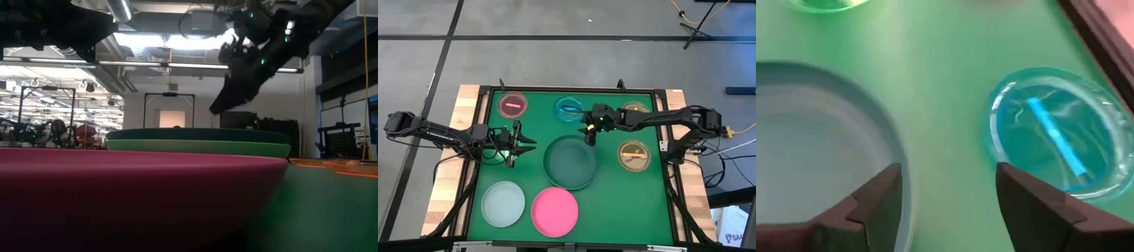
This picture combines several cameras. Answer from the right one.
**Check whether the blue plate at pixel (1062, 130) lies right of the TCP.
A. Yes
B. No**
A. Yes

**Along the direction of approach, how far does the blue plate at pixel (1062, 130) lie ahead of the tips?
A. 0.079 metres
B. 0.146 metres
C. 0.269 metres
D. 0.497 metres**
B. 0.146 metres

